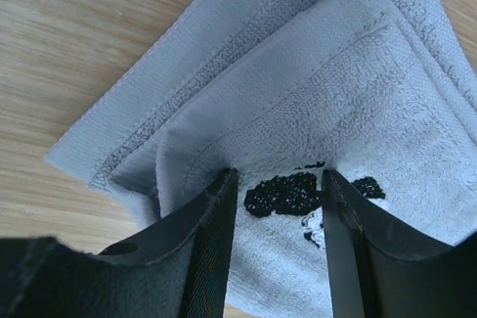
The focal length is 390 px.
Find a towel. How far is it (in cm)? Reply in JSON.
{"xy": [316, 59], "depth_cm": 12.6}
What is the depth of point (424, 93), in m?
0.141
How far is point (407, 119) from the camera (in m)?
0.145
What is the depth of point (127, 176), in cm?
13.6
